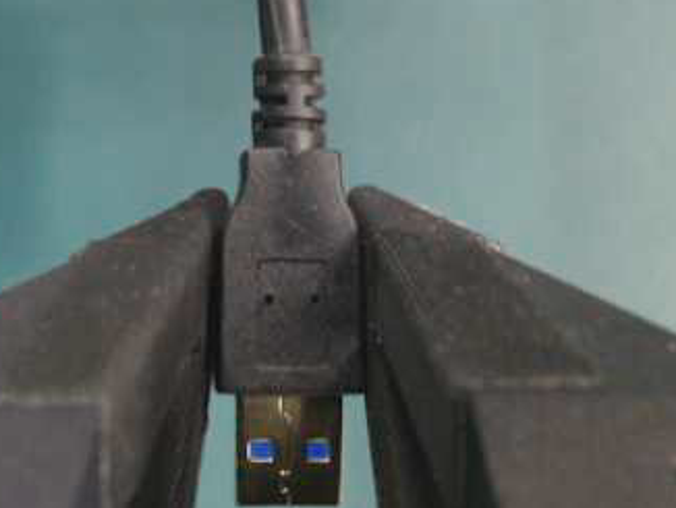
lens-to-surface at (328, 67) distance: 22 cm
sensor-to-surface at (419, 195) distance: 23 cm
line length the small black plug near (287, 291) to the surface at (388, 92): 10 cm
